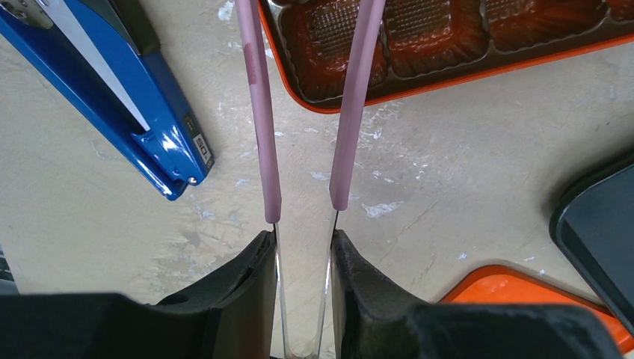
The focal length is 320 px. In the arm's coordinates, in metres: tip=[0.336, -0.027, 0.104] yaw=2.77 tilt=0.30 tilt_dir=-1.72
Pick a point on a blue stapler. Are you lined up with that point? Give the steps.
Blue stapler: at (87, 40)
Spot straight below the gripper: (319, 152)
Offset right in the image ≈ -0.125 m
Offset up in the image ≈ 0.075 m
Image right, in the arm's axes = (cos(yaw), sin(yaw)) = (cos(2.77), sin(2.77)) = (-0.932, 0.363)
Image up, in the arm's axes = (-sin(yaw), cos(yaw)) = (-0.363, -0.932)
Move = offset right × image right + offset up × image up = -0.125 × (-0.932, 0.363) + 0.075 × (-0.363, -0.932) = (0.089, -0.115) m
Target = tip + move = (0.336, -0.027) + (0.089, -0.115) = (0.425, -0.142) m
Distance to move = √(0.089² + (-0.115)²) = 0.145 m
Lined up (within 0.02 m)? 0.145 ≥ 0.02, so no
